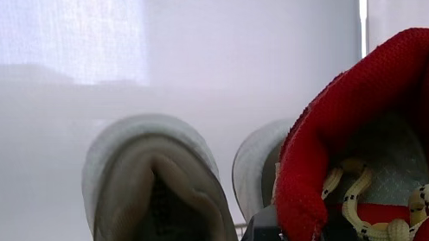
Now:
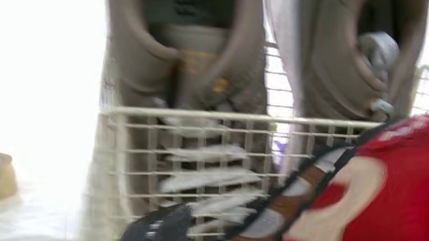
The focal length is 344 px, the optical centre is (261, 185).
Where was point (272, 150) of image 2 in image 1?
out of view
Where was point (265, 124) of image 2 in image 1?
out of view
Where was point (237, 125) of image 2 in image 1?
out of view
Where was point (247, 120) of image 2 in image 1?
out of view
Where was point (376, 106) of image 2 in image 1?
out of view
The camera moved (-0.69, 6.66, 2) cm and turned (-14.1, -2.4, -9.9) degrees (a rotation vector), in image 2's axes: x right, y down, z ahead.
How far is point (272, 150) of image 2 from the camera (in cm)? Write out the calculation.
Match in image 1: out of view, so can't triangulate
Depth by eye ≈ 20.6 cm
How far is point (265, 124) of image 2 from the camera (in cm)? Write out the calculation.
Match in image 1: out of view, so can't triangulate
Depth by eye ≈ 19.3 cm
